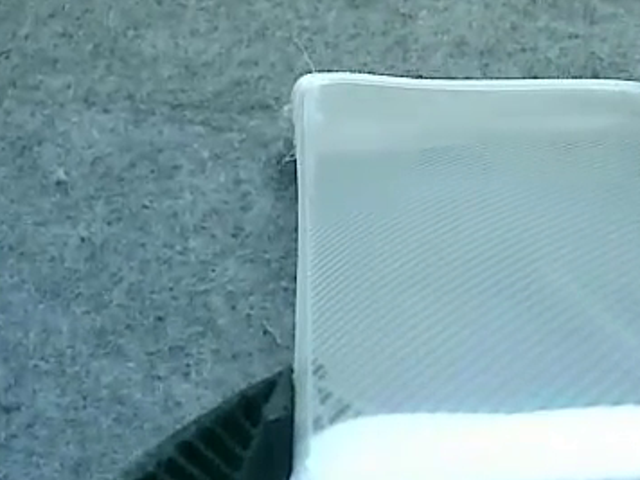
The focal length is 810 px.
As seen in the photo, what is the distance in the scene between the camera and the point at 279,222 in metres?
0.290

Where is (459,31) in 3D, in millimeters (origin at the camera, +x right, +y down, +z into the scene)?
(51, -76, 301)

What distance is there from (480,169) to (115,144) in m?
0.136

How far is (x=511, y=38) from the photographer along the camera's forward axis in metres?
0.298

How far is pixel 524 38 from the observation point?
11.69 inches

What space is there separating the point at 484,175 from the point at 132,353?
0.135 m

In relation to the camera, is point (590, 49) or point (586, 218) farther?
point (590, 49)

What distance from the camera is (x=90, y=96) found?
31.5 centimetres

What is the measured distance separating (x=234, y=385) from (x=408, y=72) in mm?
129

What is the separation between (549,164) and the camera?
269 mm

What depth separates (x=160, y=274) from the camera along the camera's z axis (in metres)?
0.290

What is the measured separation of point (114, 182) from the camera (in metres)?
0.303

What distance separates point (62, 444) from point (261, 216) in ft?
0.344

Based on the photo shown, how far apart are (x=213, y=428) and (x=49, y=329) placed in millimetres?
191

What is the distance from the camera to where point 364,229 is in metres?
0.257

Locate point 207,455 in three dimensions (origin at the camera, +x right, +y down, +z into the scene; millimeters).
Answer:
(-15, 30, 110)

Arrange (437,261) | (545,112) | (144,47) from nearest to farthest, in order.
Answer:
(437,261) < (545,112) < (144,47)

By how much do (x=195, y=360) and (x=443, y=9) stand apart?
0.157 metres

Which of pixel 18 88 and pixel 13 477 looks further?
pixel 18 88

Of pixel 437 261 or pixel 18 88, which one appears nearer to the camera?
pixel 437 261

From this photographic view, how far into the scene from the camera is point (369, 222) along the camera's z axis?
10.18 inches

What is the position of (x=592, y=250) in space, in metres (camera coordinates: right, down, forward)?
(0.084, 0.003, 0.249)

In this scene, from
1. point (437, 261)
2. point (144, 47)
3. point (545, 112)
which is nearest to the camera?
point (437, 261)
